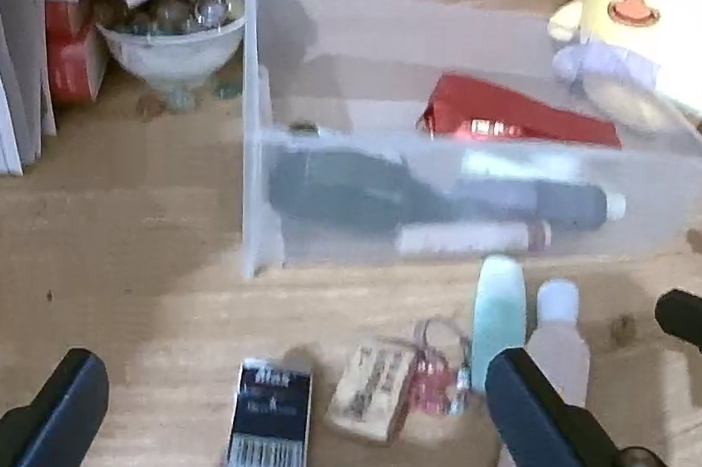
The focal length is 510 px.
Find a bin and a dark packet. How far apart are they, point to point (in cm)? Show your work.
Bin: at (465, 178), depth ≈ 20.0 cm
Dark packet: at (269, 423), depth ≈ 17.1 cm
Offset across the image ≈ 11.8 cm
Depth offset = 20.0 - 17.1 = 2.9 cm
Distance = sqrt(offset across the image^2 + depth offset^2) = sqrt(11.8^2 + 2.9^2) = 12.2 cm
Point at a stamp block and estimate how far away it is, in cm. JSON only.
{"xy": [373, 398], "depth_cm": 17.4}
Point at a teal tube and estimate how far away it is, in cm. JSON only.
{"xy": [498, 319], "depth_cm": 20.7}
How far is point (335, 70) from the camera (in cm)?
33.0
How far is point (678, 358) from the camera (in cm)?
20.5
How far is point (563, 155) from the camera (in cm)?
19.4
